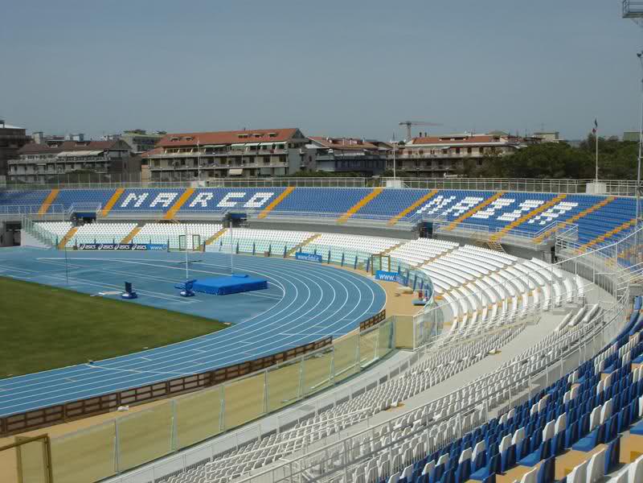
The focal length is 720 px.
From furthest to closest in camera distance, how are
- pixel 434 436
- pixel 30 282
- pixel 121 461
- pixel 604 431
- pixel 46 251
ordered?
pixel 46 251 → pixel 30 282 → pixel 121 461 → pixel 434 436 → pixel 604 431

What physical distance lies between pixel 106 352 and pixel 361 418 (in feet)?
48.9

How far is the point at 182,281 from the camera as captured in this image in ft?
147

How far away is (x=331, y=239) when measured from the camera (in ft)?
184

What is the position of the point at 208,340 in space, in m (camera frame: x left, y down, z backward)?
(4.64, 4.08, -29.48)

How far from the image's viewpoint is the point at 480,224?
48562 mm

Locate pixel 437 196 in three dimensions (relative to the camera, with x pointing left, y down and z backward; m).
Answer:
(-9.18, -3.59, -56.78)

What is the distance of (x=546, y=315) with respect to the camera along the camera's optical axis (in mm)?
24453

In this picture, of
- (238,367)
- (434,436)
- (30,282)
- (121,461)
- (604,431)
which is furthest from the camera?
(30,282)

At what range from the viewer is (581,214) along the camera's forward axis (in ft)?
137

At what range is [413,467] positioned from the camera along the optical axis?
33.3ft

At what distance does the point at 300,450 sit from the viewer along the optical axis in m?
12.9

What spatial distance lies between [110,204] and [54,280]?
2520 cm

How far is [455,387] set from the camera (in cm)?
1753

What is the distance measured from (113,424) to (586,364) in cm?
1029

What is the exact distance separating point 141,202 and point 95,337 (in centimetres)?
4078

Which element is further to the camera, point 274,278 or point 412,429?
point 274,278

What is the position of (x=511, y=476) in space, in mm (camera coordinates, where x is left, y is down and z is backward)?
(-2594, 3208, -9797)

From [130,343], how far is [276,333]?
6.06m

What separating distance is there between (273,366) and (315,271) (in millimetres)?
28313

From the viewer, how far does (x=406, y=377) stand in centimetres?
2117

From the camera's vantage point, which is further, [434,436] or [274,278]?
[274,278]

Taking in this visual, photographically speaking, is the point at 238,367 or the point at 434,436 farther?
the point at 238,367
